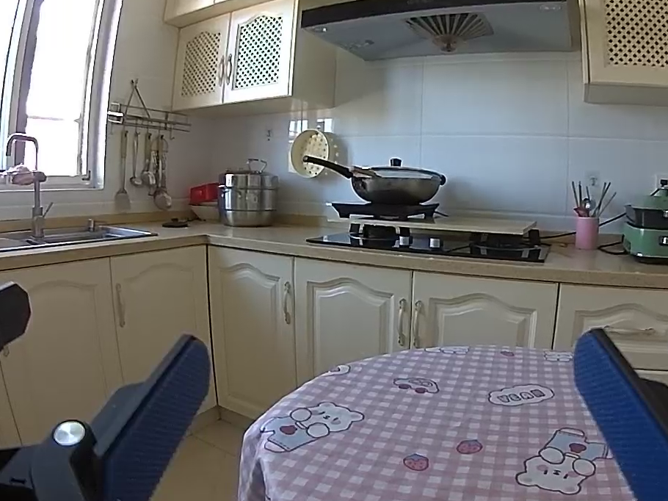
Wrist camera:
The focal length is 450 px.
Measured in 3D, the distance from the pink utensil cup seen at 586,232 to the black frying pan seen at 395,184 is 68.1cm.
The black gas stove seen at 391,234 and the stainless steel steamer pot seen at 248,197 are 73.7cm apart.
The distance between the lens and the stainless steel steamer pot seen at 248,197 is 190.8cm.
